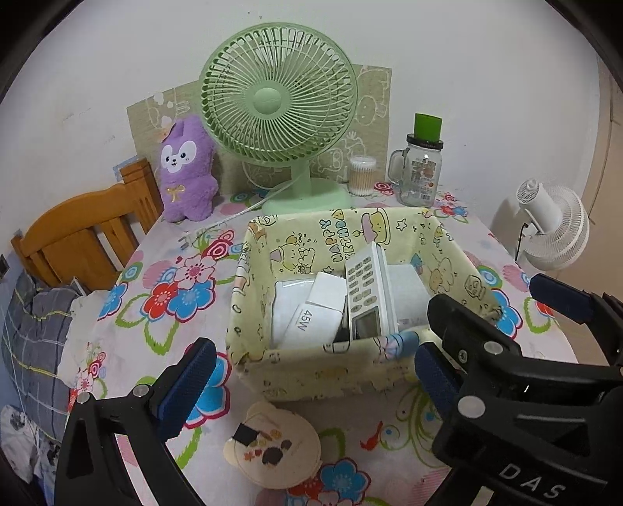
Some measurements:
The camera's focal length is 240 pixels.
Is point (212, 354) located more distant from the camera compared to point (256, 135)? No.
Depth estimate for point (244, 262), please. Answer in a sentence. It's 18.6 cm away.
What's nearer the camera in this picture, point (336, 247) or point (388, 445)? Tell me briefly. Should be point (388, 445).
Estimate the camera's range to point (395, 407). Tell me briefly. Roughly 18.3 cm.
